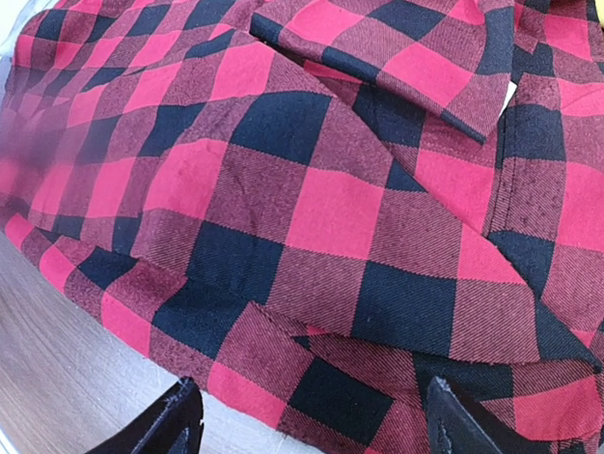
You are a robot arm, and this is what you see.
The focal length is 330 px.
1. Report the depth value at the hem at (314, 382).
122 mm.
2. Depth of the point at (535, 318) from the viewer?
105 mm.
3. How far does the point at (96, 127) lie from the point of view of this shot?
207 mm.
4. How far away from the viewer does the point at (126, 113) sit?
200 mm.
